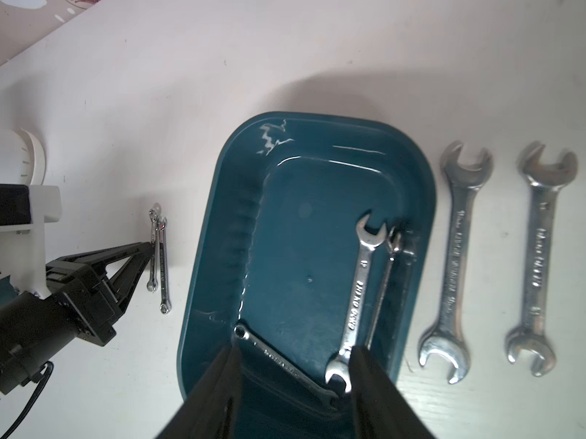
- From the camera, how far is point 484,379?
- Roughly 18.8 cm.
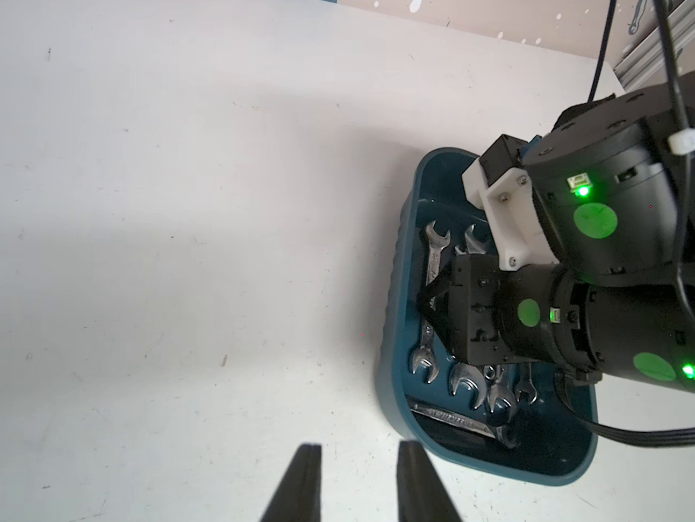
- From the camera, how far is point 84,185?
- Roughly 29.0 cm.
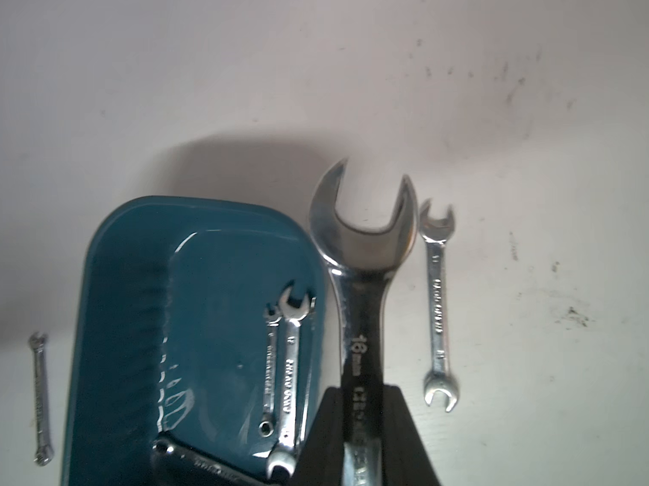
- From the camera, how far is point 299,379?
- Roughly 24.6 cm.
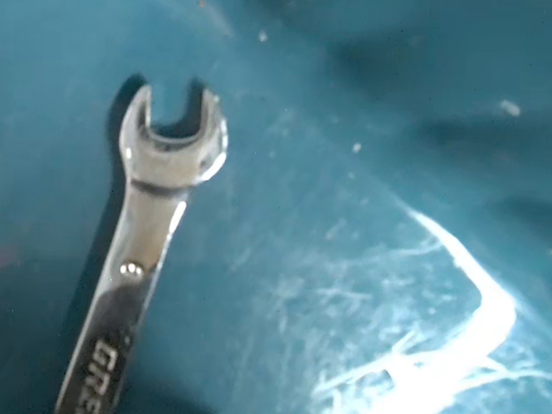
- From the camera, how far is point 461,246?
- Roughly 9.8 cm.
